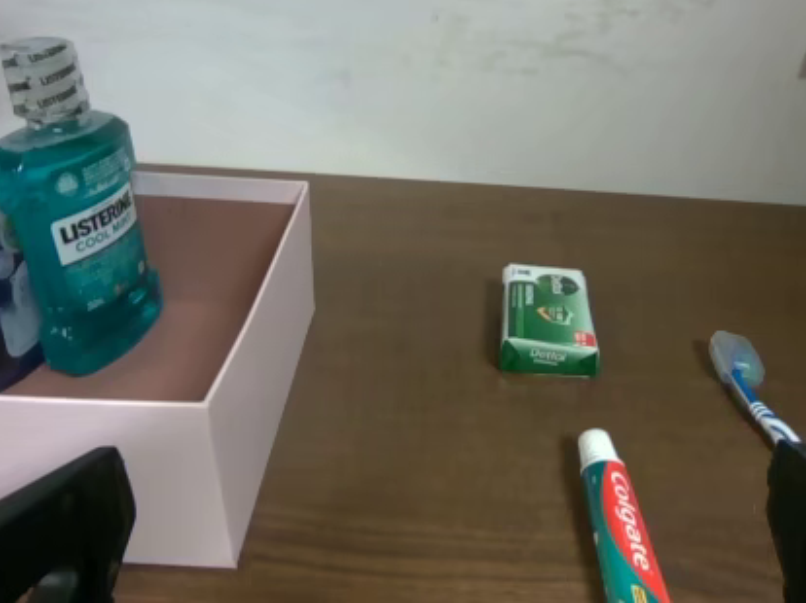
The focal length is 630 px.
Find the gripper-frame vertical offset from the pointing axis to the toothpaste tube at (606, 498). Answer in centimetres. 14.4 cm down.
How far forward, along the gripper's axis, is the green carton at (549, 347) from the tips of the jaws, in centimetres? 23.8 cm.
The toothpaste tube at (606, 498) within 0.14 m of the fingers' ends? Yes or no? No.
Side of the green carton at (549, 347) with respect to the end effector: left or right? Right.
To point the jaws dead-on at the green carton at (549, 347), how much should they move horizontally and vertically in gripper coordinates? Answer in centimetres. 6.5 cm right, 13.1 cm down.
